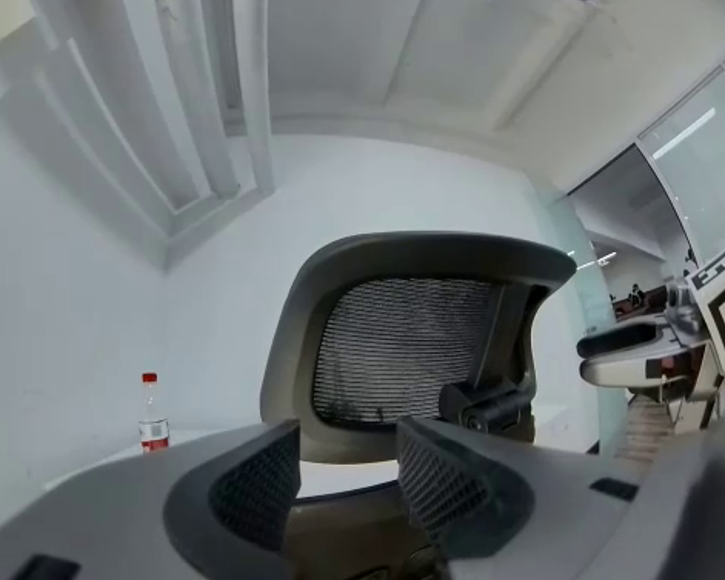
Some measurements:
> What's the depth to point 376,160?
1390 mm from the camera.
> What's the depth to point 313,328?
I'd say 157 mm.
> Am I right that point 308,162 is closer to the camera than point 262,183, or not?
No
